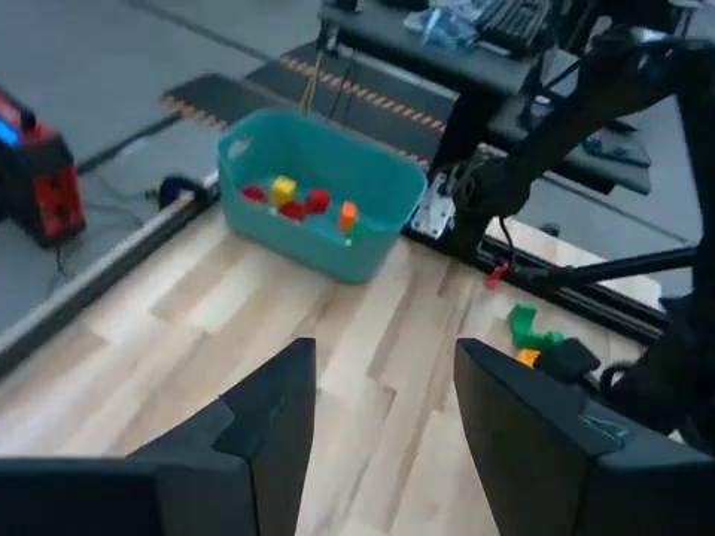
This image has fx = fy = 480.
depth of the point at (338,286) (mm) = 672
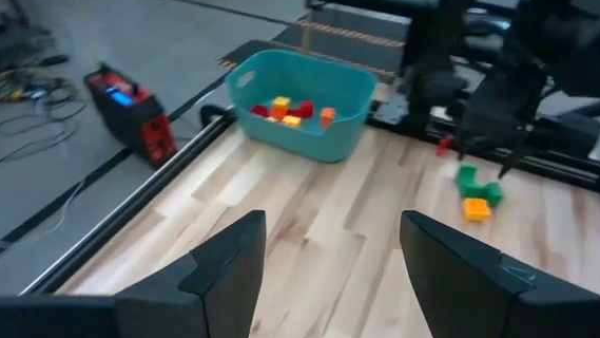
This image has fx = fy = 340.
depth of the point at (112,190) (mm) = 1737
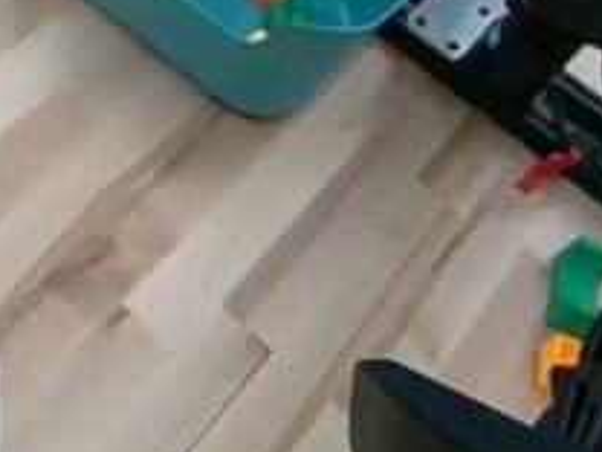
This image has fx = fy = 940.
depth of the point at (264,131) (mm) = 667
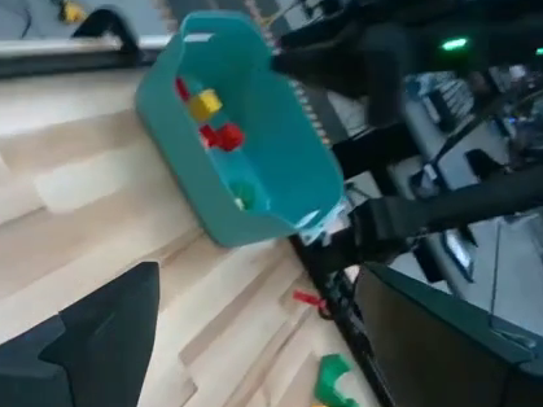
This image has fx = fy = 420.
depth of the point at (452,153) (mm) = 1274
